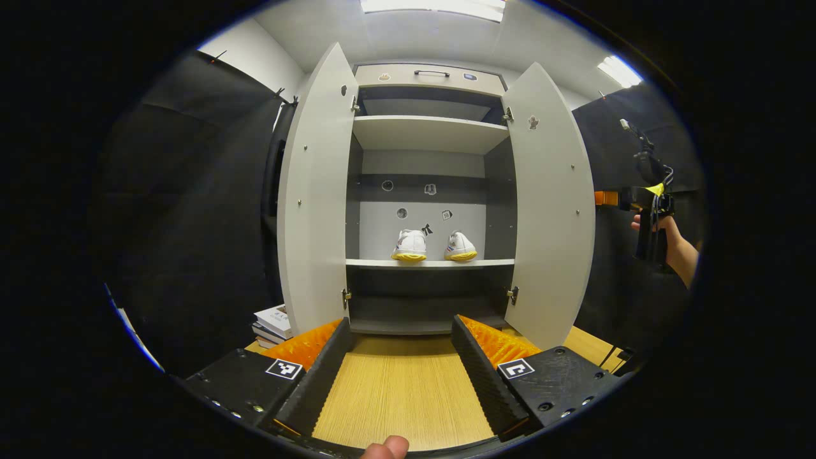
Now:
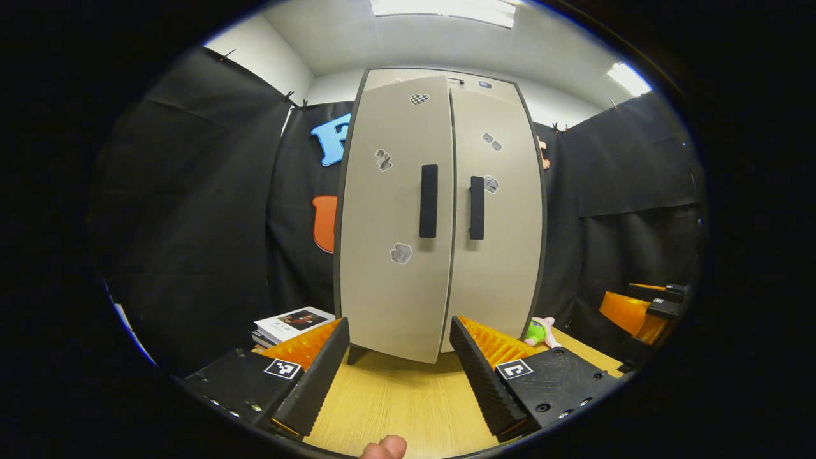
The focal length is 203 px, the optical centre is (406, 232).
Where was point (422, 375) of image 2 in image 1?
[421, 357]
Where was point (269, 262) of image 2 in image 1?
[266, 257]
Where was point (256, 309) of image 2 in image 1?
[255, 304]
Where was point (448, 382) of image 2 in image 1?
[447, 363]
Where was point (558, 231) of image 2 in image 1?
hidden
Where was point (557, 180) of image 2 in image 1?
hidden
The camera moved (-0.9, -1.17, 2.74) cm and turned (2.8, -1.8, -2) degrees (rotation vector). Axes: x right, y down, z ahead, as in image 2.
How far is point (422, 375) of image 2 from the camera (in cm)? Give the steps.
Same point in image 1: (421, 357)
Lens distortion: too large to triangulate
Estimated depth ~ 47.7 cm
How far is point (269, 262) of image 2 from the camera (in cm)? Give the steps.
Same point in image 1: (266, 257)
Lens distortion: too large to triangulate
Estimated depth ~ 87.8 cm
